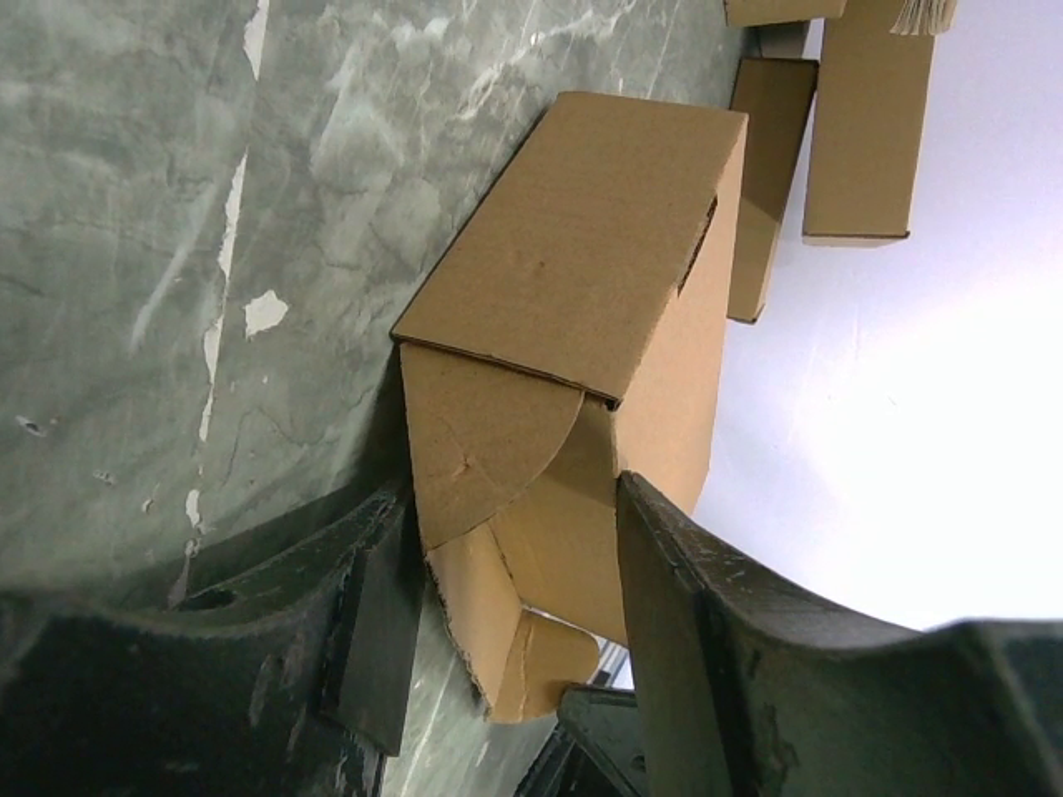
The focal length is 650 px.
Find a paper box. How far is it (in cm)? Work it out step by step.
Position in the image: (872, 67)
Opposite edges: (816, 117), (921, 128)
Apparent size = sqrt((921 - 816)**2 + (128 - 117)**2) = 106 px
Physical size ~ 6.0 cm
Depth = focal length * physical size / apparent size = 650 * 6.0 / 106 = 36.8 cm
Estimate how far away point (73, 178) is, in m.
0.070
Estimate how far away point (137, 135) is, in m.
0.075
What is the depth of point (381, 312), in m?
0.130
